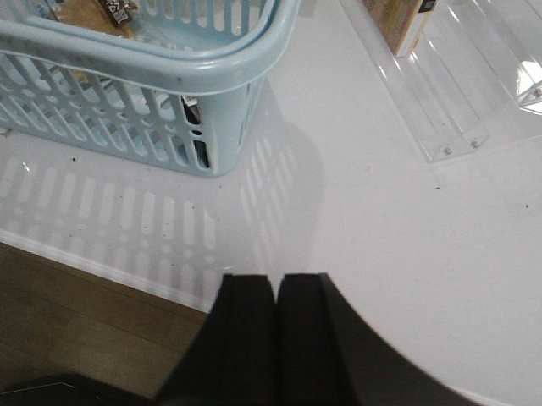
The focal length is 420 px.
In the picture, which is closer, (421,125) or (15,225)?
(15,225)

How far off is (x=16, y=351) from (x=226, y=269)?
90.6 cm

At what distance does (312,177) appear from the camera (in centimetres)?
41.5

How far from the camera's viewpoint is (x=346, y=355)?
0.076 meters

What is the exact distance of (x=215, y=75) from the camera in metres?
0.230

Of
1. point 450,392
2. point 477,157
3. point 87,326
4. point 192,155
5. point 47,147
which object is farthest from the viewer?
point 87,326

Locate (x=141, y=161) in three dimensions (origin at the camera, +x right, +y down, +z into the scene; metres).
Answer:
(-0.121, -0.030, 0.398)

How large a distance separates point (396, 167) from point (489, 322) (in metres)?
0.163

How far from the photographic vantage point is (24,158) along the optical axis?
1.326ft

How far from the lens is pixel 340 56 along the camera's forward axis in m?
0.492

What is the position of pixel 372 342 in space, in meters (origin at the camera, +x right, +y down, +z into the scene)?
(0.020, 0.029, 0.081)

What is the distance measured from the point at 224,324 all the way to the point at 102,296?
3.571ft

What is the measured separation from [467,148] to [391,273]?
0.548ft

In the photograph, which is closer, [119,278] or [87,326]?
[119,278]

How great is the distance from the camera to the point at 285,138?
43.4 cm

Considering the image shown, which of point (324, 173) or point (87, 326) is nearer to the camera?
point (324, 173)

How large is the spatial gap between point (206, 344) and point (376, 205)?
1.123ft

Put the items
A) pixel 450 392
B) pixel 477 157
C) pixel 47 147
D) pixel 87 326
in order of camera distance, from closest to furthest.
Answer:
pixel 450 392 < pixel 47 147 < pixel 477 157 < pixel 87 326

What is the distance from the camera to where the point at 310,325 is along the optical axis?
0.092 metres

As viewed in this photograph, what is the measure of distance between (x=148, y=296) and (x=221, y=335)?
0.300 meters

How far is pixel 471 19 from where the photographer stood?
0.534 meters

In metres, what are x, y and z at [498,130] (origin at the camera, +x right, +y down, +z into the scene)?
(0.248, -0.067, 0.455)

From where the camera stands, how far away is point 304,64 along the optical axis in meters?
0.483
